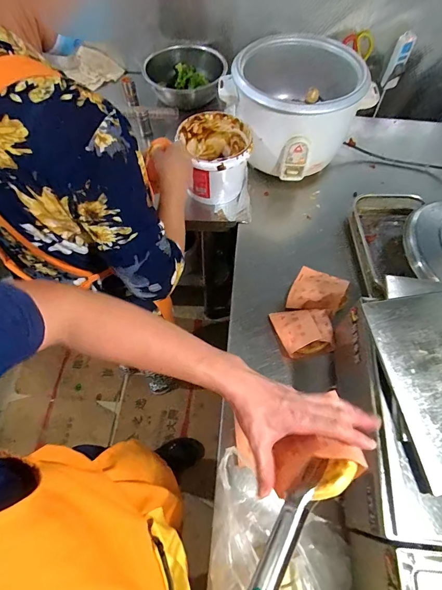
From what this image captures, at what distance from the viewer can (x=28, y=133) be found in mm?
350

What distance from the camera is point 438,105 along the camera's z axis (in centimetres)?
110.9

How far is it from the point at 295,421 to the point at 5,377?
54.66 inches

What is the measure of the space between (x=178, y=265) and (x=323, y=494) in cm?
36.4

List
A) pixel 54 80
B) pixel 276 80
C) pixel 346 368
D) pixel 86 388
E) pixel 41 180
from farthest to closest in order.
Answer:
1. pixel 86 388
2. pixel 276 80
3. pixel 346 368
4. pixel 41 180
5. pixel 54 80

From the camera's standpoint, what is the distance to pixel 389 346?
1.642 feet

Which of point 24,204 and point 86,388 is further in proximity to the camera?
point 86,388

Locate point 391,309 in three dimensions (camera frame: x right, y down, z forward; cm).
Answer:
(26.6, 2.2, 52.3)

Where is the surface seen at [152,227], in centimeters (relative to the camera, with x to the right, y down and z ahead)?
(-9.9, -9.7, 48.3)

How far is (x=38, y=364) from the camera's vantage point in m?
1.414

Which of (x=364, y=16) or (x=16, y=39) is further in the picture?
(x=364, y=16)

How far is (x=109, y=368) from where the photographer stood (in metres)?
1.442

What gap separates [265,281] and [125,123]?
19.31 inches

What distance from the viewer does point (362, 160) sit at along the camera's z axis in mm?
957

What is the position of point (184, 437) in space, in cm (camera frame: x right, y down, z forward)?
(-14.6, 56.7, 133.9)

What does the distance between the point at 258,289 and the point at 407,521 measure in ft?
1.627

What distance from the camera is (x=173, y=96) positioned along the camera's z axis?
1022mm

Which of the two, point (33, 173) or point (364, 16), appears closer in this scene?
point (33, 173)

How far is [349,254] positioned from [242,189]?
1.069ft

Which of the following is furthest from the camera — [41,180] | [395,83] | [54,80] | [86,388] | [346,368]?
[86,388]

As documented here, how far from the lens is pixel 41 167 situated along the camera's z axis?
0.375 meters

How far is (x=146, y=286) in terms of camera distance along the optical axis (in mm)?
520

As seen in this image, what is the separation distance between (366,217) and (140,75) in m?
0.923
